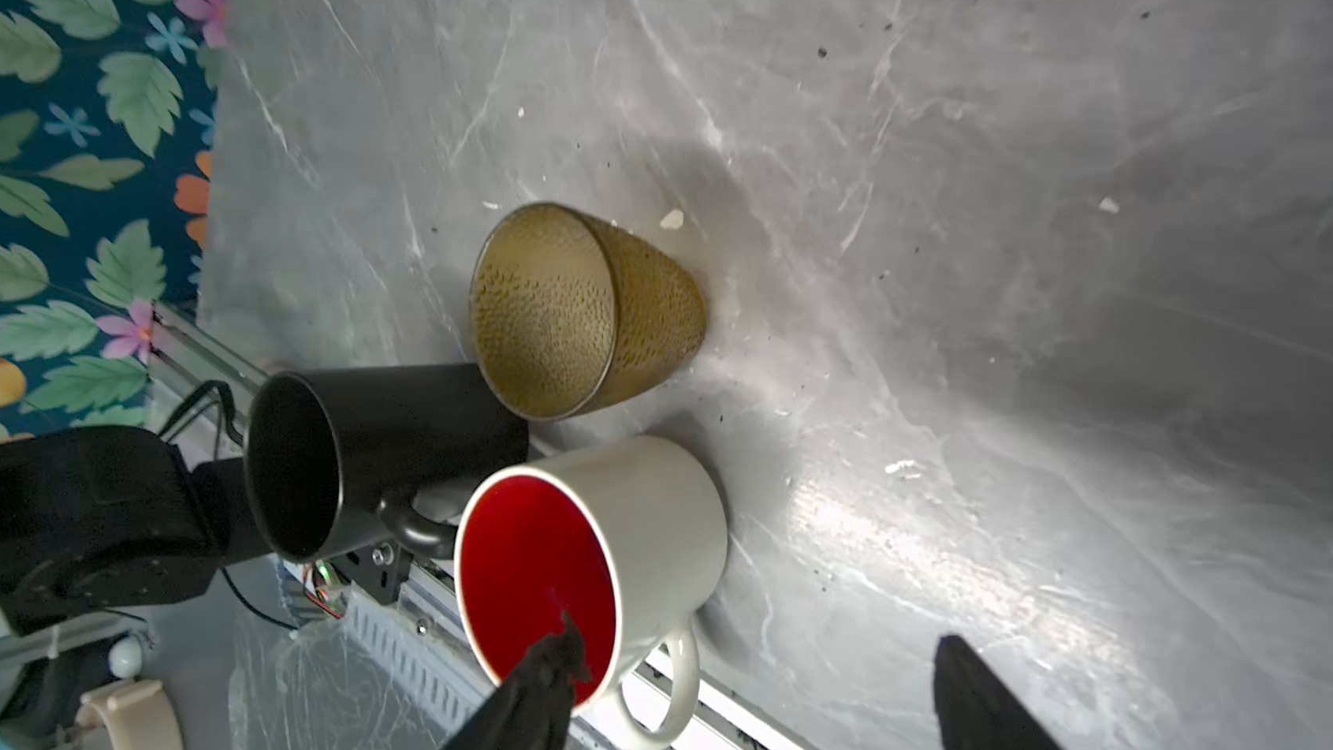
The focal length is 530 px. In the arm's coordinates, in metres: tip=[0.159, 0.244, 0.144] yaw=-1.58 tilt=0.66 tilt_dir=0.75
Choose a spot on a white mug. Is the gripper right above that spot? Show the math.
White mug: pixel (571, 548)
Where the gripper would land: (896, 490)
Error right in the image ≈ -0.140 m
Error up in the image ≈ -0.032 m
Image right, in the arm's axes = (cos(yaw), sin(yaw)) = (cos(-1.58), sin(-1.58)) = (-0.009, -1.000)
Image up, in the arm's axes = (-sin(yaw), cos(yaw)) = (1.000, -0.009)
Move = error right × image right + error up × image up = -0.140 × (-0.009, -1.000) + (-0.032) × (1.000, -0.009) = (-0.031, 0.140) m
Target = tip + move = (0.159, 0.244) + (-0.031, 0.140) = (0.128, 0.384) m
Distance to move = √((-0.031)² + 0.140²) = 0.143 m
Lined up (within 0.02 m)? 0.143 ≥ 0.02, so no
